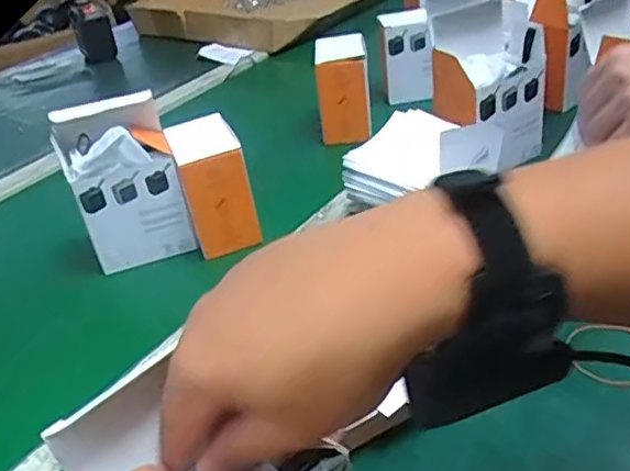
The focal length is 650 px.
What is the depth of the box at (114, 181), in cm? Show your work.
Edges: (96, 101), (148, 263)
True size ~ 17.2 cm
Size in pixels = sqrt((148 - 96)**2 + (263 - 101)**2) = 170 px
Distance = focal length * true size / size in pixels = 650 * 17.2 / 170 = 65.8 cm
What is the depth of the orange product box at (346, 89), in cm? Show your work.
Edges: (338, 35), (348, 143)
True size ~ 14.4 cm
Size in pixels = sqrt((348 - 338)**2 + (143 - 35)**2) = 108 px
Distance = focal length * true size / size in pixels = 650 * 14.4 / 108 = 86.7 cm
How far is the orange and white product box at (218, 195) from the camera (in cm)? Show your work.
Edges: (196, 118), (237, 250)
True size ~ 14.7 cm
Size in pixels = sqrt((237 - 196)**2 + (250 - 118)**2) = 138 px
Distance = focal length * true size / size in pixels = 650 * 14.7 / 138 = 69.2 cm
